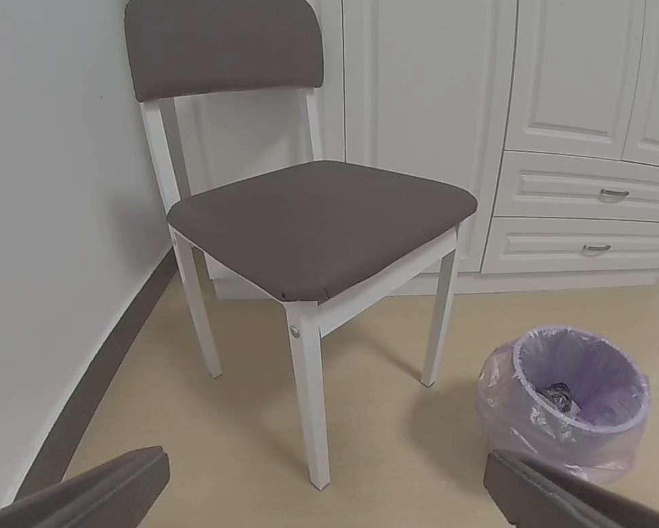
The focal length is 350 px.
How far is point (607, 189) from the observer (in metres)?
0.85

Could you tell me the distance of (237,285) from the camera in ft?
3.37

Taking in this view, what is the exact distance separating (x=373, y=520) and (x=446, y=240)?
0.47 metres

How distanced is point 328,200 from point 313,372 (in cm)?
24.6

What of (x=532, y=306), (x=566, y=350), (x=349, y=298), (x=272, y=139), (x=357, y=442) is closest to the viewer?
(x=349, y=298)

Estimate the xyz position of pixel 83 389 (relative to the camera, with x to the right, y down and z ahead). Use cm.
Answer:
(-54.7, 27.3, 65.0)

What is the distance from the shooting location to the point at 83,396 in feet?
2.12

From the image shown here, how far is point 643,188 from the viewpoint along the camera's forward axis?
33.26 inches

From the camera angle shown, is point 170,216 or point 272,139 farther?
point 272,139

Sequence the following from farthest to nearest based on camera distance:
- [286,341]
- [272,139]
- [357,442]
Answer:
[286,341]
[272,139]
[357,442]

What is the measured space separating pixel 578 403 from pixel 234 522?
25.51 inches

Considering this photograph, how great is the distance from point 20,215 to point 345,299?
0.62m

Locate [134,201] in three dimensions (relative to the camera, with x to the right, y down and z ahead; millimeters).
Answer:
(-573, -188, 947)

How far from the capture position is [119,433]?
2.076 feet

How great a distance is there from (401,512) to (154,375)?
63.7 cm

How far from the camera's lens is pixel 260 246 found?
1.285 ft

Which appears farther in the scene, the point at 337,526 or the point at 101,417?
the point at 101,417

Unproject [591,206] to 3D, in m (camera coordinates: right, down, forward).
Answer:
(0.766, -0.176, 0.879)

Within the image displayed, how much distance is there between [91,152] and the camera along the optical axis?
73.7cm

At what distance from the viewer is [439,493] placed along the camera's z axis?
0.53 meters

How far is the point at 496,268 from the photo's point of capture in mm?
989

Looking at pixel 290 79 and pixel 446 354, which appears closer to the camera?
pixel 290 79

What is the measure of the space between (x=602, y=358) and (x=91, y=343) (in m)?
1.06
